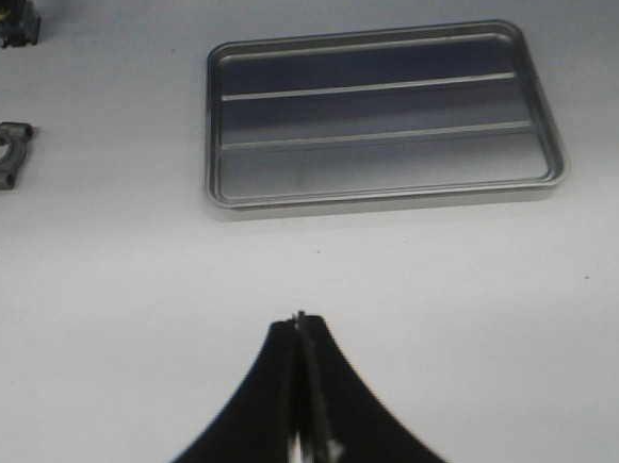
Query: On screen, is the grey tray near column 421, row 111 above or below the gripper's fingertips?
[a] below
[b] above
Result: b
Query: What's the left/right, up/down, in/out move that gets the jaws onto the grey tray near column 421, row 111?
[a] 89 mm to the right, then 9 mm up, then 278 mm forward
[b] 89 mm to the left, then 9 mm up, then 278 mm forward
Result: a
